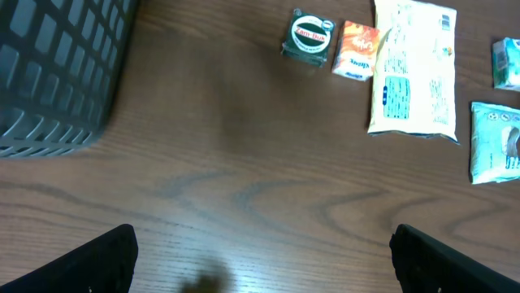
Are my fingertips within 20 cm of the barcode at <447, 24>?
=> no
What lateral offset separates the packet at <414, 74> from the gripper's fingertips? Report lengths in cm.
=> Maybe 21.1 cm to the right.
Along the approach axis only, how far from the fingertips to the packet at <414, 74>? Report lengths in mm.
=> Approximately 300 mm.
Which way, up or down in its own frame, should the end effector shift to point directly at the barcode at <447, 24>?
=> Go up.
